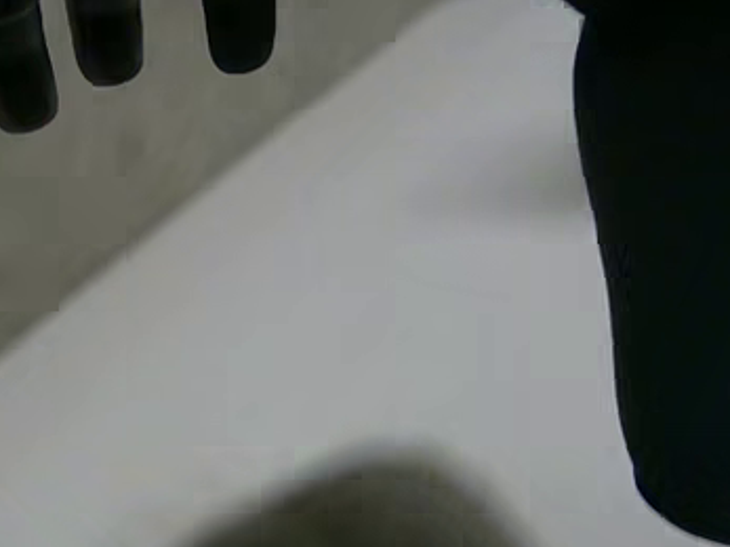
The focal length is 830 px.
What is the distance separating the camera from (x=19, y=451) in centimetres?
50.4

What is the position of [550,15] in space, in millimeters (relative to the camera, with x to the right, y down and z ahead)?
(166, -234, 808)

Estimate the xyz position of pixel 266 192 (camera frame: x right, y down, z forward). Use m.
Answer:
(-0.085, -0.068, 0.704)

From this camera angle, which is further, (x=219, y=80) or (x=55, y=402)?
(x=219, y=80)

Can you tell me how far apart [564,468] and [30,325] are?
0.475m

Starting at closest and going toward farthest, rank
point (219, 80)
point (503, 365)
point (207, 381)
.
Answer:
point (503, 365) → point (207, 381) → point (219, 80)

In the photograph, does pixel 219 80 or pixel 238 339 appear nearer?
pixel 238 339

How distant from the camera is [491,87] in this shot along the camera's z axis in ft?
2.345

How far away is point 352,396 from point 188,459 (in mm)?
95

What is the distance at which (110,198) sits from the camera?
70.1 centimetres

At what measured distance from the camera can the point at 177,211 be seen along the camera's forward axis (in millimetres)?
742

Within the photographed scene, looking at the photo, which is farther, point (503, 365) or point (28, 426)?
point (28, 426)

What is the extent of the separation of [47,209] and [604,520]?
0.514m

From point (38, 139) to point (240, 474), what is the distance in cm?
38.3

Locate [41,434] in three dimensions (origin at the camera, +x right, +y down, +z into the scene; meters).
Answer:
(-0.211, 0.105, 0.511)

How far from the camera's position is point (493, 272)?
48.5cm

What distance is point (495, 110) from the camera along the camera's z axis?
2.212 ft

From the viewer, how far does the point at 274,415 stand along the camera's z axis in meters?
0.437

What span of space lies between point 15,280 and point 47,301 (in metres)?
0.032

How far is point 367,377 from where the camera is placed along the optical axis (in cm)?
43.9

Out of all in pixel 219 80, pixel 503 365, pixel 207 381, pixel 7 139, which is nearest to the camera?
pixel 503 365

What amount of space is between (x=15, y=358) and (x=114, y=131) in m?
0.212

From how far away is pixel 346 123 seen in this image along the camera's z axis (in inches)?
30.26
